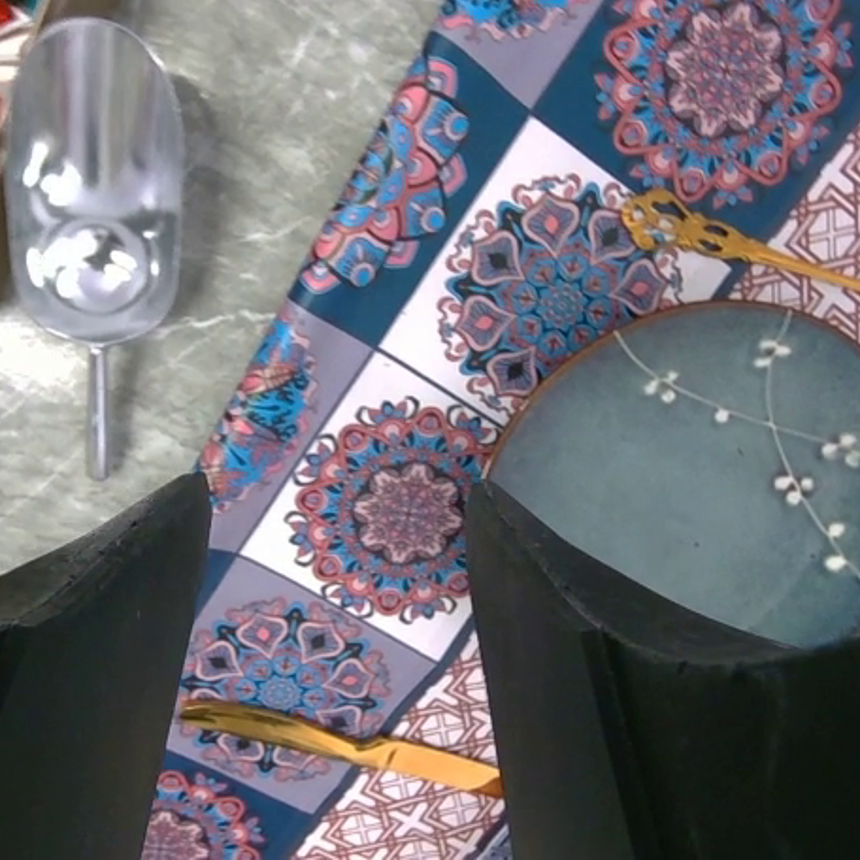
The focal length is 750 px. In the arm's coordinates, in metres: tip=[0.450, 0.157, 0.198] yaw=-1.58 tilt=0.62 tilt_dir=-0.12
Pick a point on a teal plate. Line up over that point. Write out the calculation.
Teal plate: pixel (725, 449)
Where the gripper would land: (319, 345)
Offset right in the image: about 0.188 m
Offset up in the image: about -0.052 m
Image right, in the arm's axes = (cos(yaw), sin(yaw)) = (cos(-1.58), sin(-1.58)) = (-0.009, -1.000)
Image up, in the arm's axes = (-sin(yaw), cos(yaw)) = (1.000, -0.009)
Move = offset right * image right + offset up * image up = 0.188 * (-0.009, -1.000) + (-0.052) * (1.000, -0.009) = (-0.054, -0.188) m
New position = tip + move = (0.450, 0.157) + (-0.054, -0.188) = (0.396, -0.031) m
Length of the move = sqrt((-0.054)^2 + (-0.188)^2) = 0.196 m
Already lined up (within 0.02 m)? 0.196 >= 0.02, so no
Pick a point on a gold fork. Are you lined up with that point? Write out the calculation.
Gold fork: pixel (657, 219)
Where the gripper would land: (319, 345)
Offset right in the image: about 0.147 m
Offset up in the image: about 0.052 m
Image right, in the arm's axes = (cos(yaw), sin(yaw)) = (cos(-1.58), sin(-1.58)) = (-0.009, -1.000)
Image up, in the arm's axes = (-sin(yaw), cos(yaw)) = (1.000, -0.009)
Move = offset right * image right + offset up * image up = 0.147 * (-0.009, -1.000) + 0.052 * (1.000, -0.009) = (0.051, -0.147) m
New position = tip + move = (0.450, 0.157) + (0.051, -0.147) = (0.501, 0.010) m
Length of the move = sqrt(0.051^2 + (-0.147)^2) = 0.156 m
Lined up (within 0.02 m)? 0.156 >= 0.02, so no
